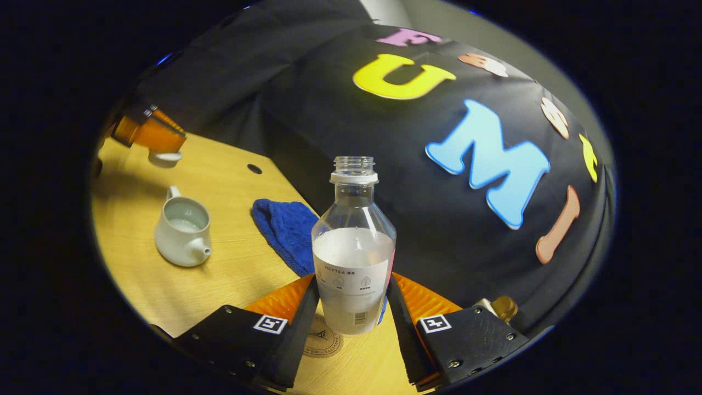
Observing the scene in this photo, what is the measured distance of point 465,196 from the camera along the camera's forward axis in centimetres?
40.3

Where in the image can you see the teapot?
(181, 225)

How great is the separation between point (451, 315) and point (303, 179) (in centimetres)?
63.5

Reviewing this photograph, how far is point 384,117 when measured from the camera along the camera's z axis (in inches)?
20.01

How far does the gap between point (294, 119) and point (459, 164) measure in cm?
68.0

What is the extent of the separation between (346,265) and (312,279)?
2.21 inches

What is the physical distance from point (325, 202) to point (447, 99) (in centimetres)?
59.5

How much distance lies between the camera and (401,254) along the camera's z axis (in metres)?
0.465

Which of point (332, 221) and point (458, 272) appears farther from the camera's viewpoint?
point (458, 272)

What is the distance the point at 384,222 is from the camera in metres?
0.112

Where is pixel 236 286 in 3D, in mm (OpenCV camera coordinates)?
(-156, 127, 170)

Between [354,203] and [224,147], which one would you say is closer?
[354,203]

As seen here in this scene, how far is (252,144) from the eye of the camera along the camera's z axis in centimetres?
76.4

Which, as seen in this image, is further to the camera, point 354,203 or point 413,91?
point 413,91

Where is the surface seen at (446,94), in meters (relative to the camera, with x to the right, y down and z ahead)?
(0.325, -0.426, 0.430)

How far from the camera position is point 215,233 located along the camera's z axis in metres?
0.223

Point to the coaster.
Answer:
(322, 340)

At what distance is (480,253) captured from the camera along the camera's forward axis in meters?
0.369

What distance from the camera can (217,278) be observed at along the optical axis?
6.12 inches
